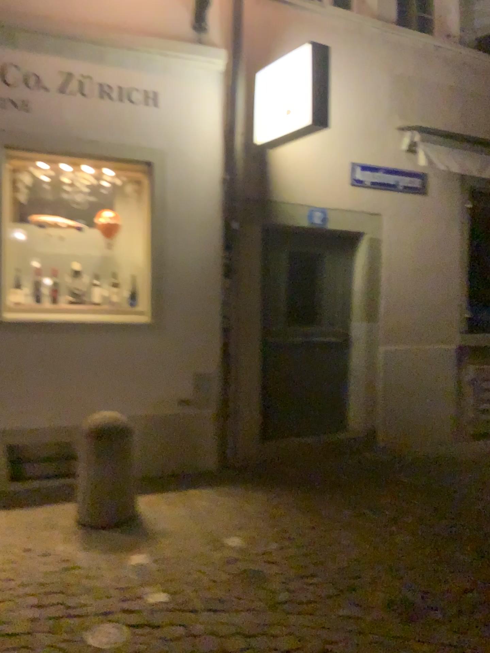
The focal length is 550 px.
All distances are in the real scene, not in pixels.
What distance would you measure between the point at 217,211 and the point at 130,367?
1460 mm

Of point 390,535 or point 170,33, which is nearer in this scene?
point 390,535

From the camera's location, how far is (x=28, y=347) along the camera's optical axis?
13.4 feet

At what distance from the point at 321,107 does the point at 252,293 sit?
161cm

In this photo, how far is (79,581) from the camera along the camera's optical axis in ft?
9.18

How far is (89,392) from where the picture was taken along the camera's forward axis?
4238mm

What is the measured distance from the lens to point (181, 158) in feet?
14.6

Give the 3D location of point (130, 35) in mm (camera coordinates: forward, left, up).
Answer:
(4277, 883, 2203)

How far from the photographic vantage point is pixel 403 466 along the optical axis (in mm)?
4645

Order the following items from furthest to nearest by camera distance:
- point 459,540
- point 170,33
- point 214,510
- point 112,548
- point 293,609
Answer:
point 170,33, point 214,510, point 459,540, point 112,548, point 293,609

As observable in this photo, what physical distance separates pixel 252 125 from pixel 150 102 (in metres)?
0.82

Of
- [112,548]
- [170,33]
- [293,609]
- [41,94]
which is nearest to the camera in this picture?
[293,609]

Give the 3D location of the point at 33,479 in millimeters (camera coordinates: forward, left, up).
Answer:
(4109, 1572, -1195)

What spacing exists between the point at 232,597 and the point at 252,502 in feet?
3.80

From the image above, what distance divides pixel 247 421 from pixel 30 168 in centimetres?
271

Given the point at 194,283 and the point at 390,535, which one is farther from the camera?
the point at 194,283

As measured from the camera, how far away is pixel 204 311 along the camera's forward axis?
4559mm

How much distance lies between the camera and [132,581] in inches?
111

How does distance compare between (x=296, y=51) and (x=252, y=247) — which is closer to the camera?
(x=296, y=51)

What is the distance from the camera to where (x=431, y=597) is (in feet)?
9.04

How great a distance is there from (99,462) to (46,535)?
51 cm

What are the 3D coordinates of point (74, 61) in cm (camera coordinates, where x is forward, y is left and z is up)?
(411, 127, 193)

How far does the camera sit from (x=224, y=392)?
468 cm
